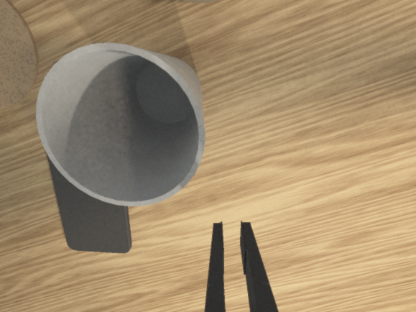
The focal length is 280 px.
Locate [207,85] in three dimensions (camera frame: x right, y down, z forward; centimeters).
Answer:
(0.0, -6.0, 24.0)

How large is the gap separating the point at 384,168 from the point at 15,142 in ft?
1.140

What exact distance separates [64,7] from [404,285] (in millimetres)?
430

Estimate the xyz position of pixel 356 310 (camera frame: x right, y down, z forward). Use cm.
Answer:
(17.5, 18.3, 32.8)

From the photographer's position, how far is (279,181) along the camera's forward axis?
270 mm

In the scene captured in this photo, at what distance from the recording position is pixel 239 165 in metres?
0.267

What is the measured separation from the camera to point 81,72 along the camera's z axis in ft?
0.497

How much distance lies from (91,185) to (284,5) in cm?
18.6

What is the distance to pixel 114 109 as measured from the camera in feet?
0.685

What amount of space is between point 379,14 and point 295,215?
186mm

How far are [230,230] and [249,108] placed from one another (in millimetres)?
131

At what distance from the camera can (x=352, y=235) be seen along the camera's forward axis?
0.943ft

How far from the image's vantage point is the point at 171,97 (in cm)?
24.2

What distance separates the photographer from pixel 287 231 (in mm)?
292

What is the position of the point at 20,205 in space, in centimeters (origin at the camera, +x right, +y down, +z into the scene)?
(-19.8, 5.2, 30.4)

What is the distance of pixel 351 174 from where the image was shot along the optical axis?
262 mm

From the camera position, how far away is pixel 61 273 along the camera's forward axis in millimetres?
339

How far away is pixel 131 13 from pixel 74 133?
0.115 meters
